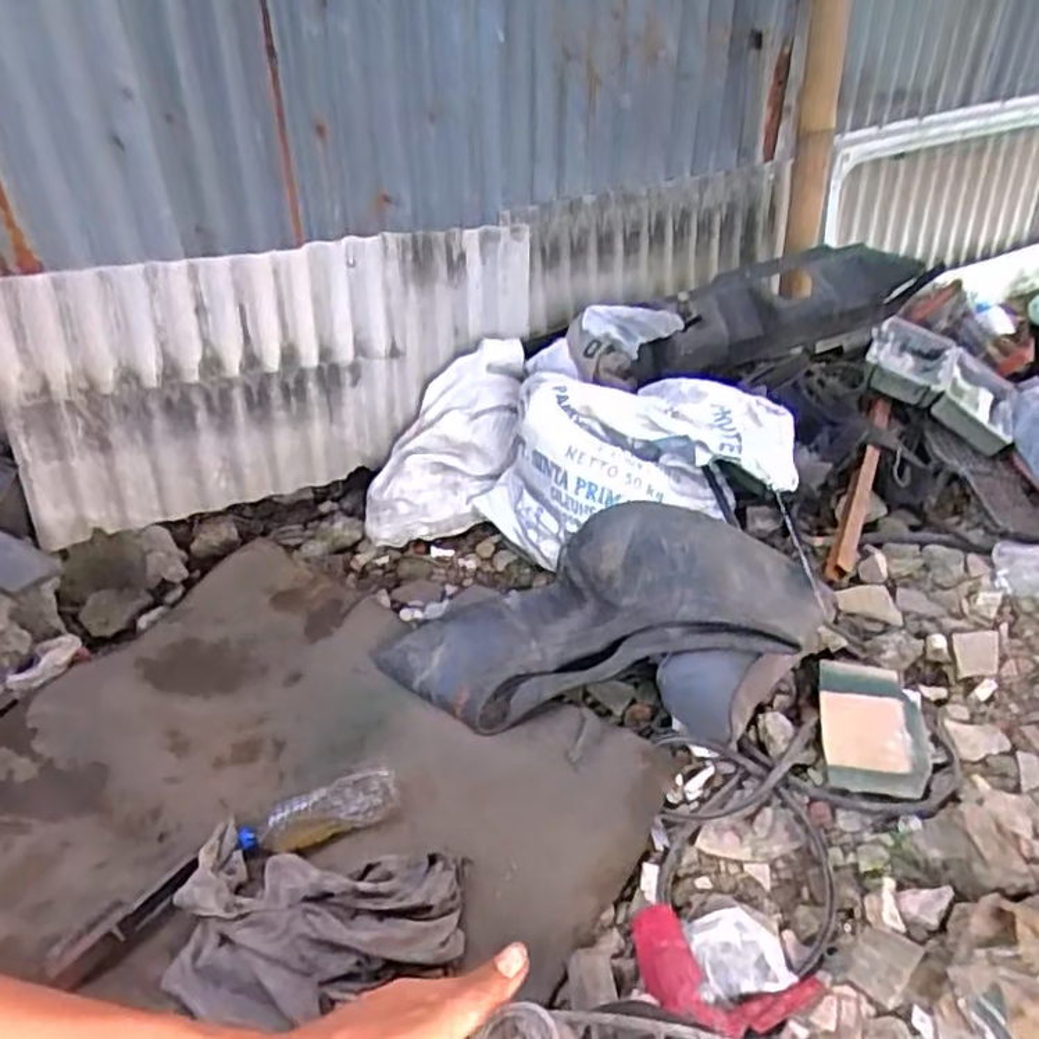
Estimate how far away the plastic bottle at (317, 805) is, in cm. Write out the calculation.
Edge pixels: (237, 844), (398, 785)
Real size ≈ 24.5 cm
Size in the image = √((398 - 237)² + (844 - 785)²) = 171 px
Focal length ≈ 870 px
Depth = focal length × real size / size in the image = 870 × 24.5 / 171 = 124.6 cm
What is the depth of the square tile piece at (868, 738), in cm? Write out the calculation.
Edge pixels: (875, 667), (875, 795)
Real size ≈ 20.0 cm
Size in the image = 795 - 667 = 128 px
Depth = focal length × real size / size in the image = 870 × 20.0 / 128 = 135.9 cm
